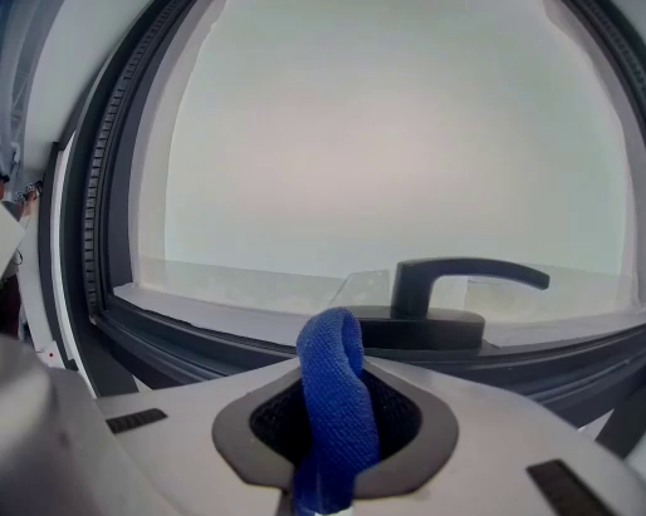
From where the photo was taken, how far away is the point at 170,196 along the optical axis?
0.700ft

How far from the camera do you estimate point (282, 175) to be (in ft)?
0.56

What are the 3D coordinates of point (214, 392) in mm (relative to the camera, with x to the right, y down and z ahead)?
(-42, 49, 57)

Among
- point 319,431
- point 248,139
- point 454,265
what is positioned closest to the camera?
point 319,431

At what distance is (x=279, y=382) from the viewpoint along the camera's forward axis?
0.233 feet

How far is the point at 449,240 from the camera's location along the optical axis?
13.7cm

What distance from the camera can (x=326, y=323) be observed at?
84mm

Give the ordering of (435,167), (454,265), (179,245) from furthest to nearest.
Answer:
1. (179,245)
2. (435,167)
3. (454,265)

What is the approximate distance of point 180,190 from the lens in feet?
0.68

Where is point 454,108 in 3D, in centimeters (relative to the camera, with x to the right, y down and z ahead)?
(11.6, -14.0, 12.4)

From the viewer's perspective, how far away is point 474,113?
4.70 inches

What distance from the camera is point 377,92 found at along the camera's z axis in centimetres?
14.2

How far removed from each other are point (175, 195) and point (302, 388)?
0.881ft

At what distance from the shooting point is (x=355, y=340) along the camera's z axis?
0.280 ft

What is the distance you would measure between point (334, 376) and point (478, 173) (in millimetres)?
185

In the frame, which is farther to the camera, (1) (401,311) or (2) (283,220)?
(2) (283,220)

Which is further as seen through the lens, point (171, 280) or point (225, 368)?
point (171, 280)

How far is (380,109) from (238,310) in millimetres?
235

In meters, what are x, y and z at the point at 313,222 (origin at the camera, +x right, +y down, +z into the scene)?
(-0.008, -0.031, 0.166)

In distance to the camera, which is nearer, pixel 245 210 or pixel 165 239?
pixel 245 210

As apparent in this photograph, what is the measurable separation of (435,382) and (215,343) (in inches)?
5.76

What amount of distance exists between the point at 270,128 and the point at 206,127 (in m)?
0.10

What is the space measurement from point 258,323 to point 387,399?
0.403 ft
